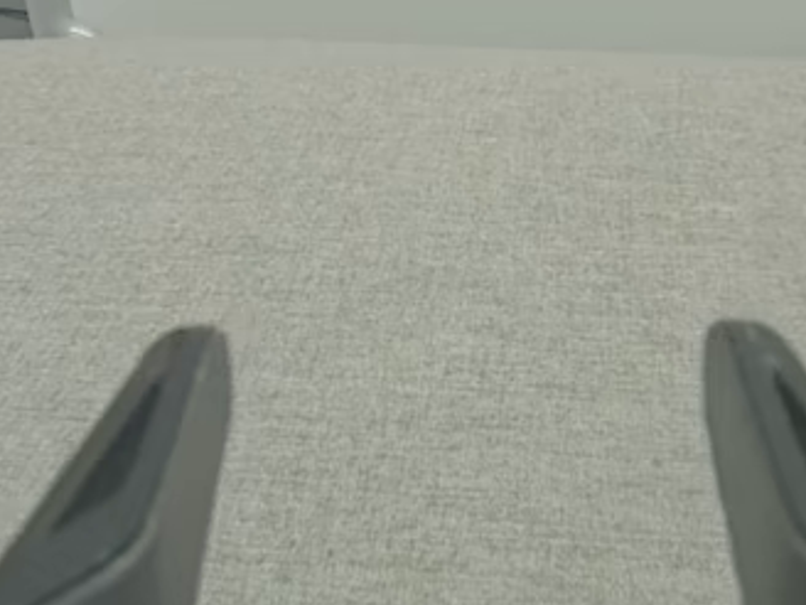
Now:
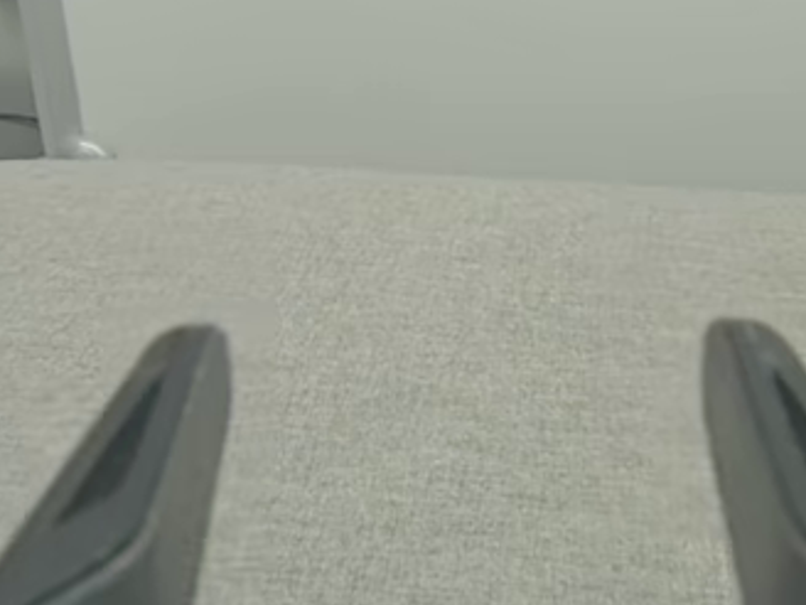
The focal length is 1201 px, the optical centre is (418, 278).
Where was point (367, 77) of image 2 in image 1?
out of view
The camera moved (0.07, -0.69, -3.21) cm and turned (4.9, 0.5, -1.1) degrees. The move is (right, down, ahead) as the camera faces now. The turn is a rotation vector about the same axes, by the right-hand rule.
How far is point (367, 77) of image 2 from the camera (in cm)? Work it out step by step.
In image 1: out of view, so can't triangulate
Depth by eye ≈ 71.7 cm
